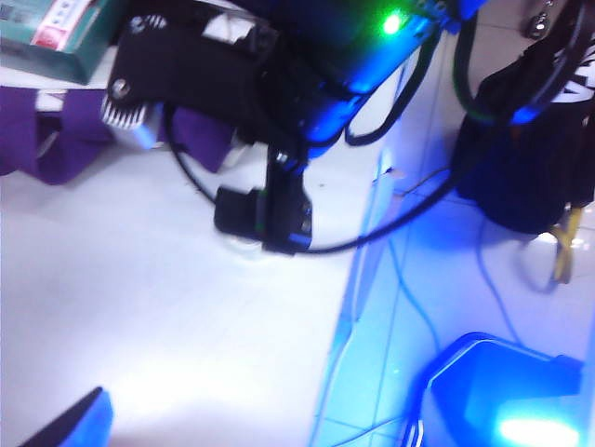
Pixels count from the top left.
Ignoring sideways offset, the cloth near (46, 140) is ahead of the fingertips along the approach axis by 278 mm.
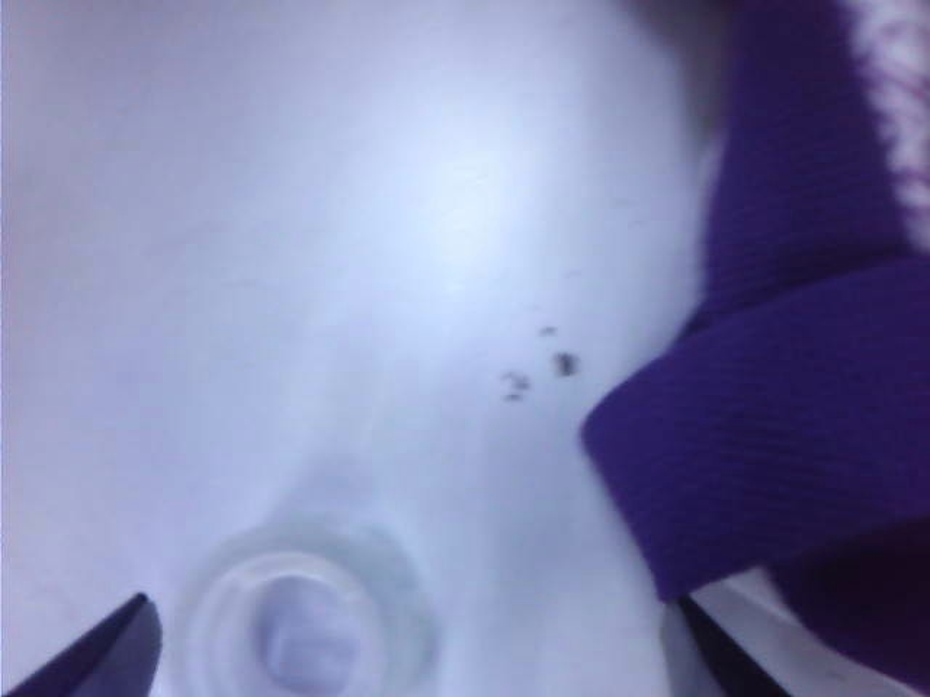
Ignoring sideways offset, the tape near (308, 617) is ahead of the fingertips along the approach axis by 26 mm.
